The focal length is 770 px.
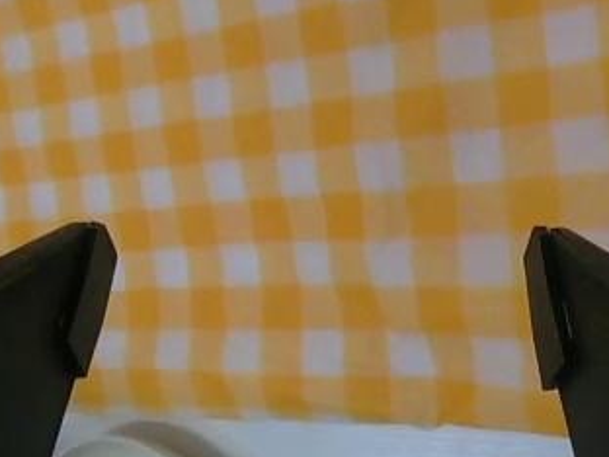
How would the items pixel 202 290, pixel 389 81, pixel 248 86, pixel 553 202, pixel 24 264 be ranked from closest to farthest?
pixel 24 264 < pixel 553 202 < pixel 389 81 < pixel 248 86 < pixel 202 290

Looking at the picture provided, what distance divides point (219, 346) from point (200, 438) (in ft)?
0.245

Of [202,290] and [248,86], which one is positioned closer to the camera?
[248,86]

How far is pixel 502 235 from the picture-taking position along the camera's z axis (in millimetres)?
368

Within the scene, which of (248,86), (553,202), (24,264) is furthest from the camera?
(248,86)

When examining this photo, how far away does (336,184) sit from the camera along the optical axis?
0.413 m

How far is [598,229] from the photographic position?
1.123 feet

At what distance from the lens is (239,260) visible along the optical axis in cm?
46.2

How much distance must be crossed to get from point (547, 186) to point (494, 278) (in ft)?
0.168

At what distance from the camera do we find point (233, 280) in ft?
1.531

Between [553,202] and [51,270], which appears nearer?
[51,270]

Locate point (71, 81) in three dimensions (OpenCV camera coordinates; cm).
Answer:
(-15.2, -9.6, 49.9)

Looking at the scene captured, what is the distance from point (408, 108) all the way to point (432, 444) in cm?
18.1

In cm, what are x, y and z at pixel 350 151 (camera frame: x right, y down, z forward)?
(2.4, -4.1, 40.5)

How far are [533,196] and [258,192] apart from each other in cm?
15.9

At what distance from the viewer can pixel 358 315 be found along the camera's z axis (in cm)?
42.3

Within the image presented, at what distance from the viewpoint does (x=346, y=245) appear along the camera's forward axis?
41.6 centimetres

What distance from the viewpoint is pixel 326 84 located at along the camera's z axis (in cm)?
40.7

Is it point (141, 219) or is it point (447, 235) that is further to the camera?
point (141, 219)

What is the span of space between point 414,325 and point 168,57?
213 millimetres

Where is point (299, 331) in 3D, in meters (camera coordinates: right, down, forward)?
(-0.002, 0.057, 0.443)

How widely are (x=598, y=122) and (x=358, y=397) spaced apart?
0.194 meters

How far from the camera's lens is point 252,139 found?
1.433 ft
